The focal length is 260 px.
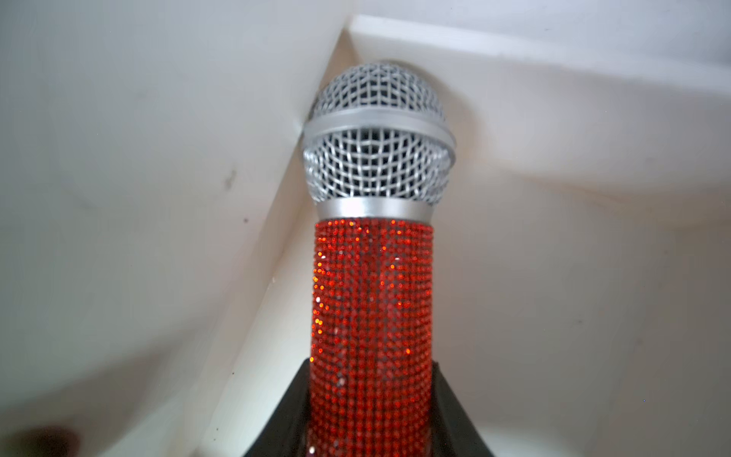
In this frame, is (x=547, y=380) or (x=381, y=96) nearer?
(x=381, y=96)

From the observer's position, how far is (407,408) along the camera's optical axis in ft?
0.217

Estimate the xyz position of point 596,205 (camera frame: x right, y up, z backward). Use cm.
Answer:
(10.6, 0.9, -11.8)

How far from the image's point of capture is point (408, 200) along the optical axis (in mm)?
71

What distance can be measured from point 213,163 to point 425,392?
78 mm

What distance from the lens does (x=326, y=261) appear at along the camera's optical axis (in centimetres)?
7.2

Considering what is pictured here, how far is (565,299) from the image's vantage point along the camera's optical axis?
0.392 ft

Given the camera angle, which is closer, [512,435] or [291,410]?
[291,410]

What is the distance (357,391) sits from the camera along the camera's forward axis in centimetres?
6.5

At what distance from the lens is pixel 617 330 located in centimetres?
11.3

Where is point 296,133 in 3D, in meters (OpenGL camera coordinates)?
(-0.021, 0.025, -0.074)

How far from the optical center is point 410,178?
7.2cm

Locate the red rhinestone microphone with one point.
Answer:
(372, 301)

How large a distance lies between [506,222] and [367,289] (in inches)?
3.70

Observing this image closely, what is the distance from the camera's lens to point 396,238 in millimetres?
69

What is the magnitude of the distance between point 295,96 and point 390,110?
2.7cm

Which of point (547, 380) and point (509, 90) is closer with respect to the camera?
point (509, 90)

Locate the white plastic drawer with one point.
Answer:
(553, 138)

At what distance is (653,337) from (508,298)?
0.056 meters
